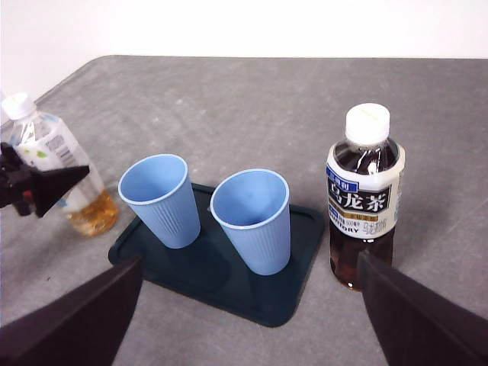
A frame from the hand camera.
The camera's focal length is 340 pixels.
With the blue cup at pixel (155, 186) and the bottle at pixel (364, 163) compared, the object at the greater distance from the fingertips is the blue cup.
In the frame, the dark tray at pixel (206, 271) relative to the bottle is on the left.
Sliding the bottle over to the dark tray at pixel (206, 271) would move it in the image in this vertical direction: down.
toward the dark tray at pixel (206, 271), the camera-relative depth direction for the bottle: farther
